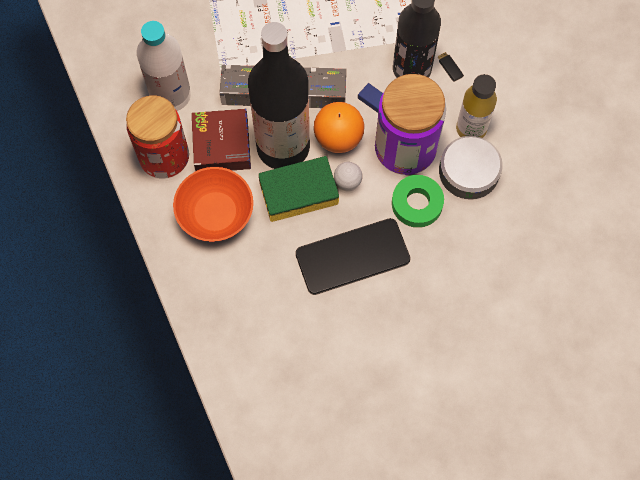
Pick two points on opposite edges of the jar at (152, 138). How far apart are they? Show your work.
Actual size ≈ 6.8 cm
Edge pixels: (133, 145), (182, 128)
Size in the image = sqrt((182 - 133)^2 + (145 - 128)^2) = 52 px
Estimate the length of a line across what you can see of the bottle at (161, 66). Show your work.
Actual size ≈ 5.7 cm
Edge pixels: (142, 73), (182, 60)
Size in the image = sqrt((182 - 142)^2 + (73 - 60)^2) = 42 px
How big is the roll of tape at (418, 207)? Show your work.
Actual size ≈ 7.5 cm
Edge pixels: (418, 175), (418, 227)
Size in the image = 227 - 175 = 52 px
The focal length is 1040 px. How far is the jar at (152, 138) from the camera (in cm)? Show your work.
Distance from the camera = focal length * actual size / size in the image = 1040 * 6.8 / 52 = 136.0 cm
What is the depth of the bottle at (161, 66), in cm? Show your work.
Distance from the camera = focal length * actual size / size in the image = 1040 * 5.7 / 42 = 141.1 cm
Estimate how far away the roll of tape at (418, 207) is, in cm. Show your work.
Distance from the camera = focal length * actual size / size in the image = 1040 * 7.5 / 52 = 150.0 cm
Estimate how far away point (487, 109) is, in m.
1.392
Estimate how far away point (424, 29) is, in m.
1.382
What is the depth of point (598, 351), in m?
1.374
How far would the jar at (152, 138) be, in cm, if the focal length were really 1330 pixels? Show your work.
Distance from the camera = focal length * actual size / size in the image = 1330 * 6.8 / 52 = 173.9 cm
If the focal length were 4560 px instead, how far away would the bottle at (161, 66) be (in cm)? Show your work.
Distance from the camera = focal length * actual size / size in the image = 4560 * 5.7 / 42 = 618.9 cm
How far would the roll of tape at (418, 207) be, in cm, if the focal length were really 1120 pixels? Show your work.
Distance from the camera = focal length * actual size / size in the image = 1120 * 7.5 / 52 = 161.5 cm
